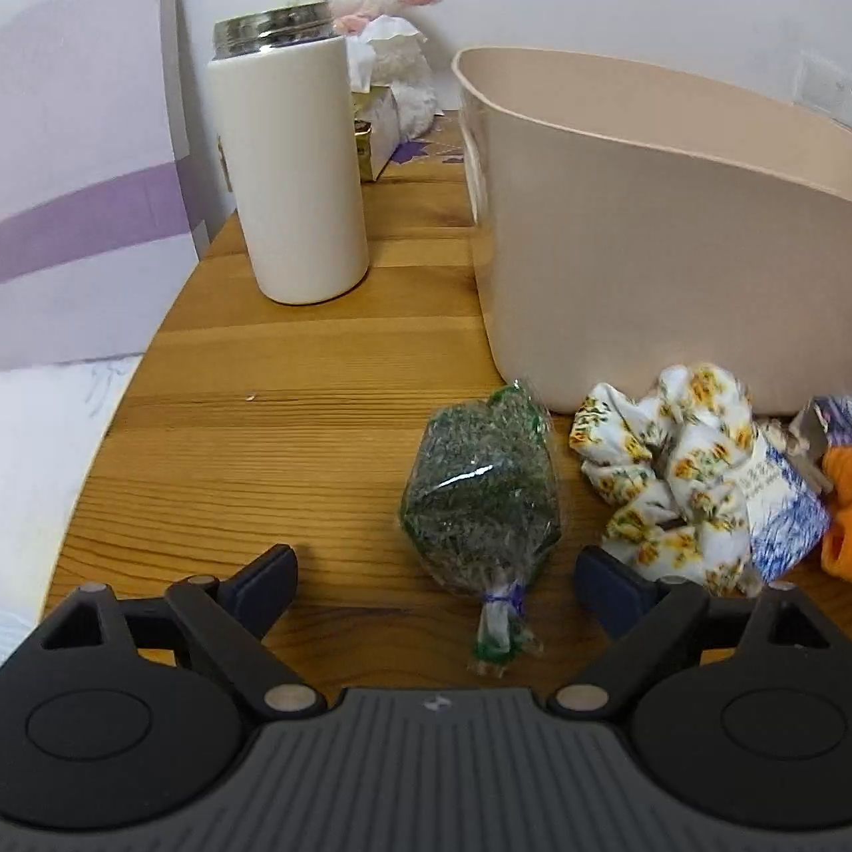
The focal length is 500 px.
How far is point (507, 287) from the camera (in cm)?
16.1
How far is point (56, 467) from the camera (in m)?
0.492
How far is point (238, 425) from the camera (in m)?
0.200
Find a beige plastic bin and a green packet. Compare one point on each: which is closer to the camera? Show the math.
Beige plastic bin: at (660, 217), depth ≈ 11.5 cm
Green packet: at (478, 506), depth ≈ 14.7 cm
Depths: 11.5 < 14.7
Closer to the camera: beige plastic bin
